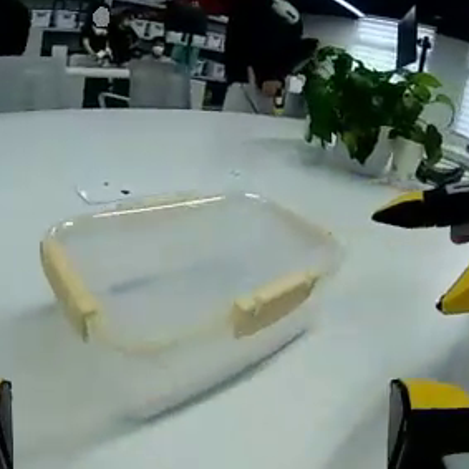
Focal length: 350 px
The actual distance between the green plant near (x=355, y=101) and the container near (x=183, y=289) is close to 589 mm.
In the depth comparison of the green plant near (x=355, y=101) and the container near (x=183, y=289), the closer one is the container.
The width across the container near (x=183, y=289) works out to 125 mm.
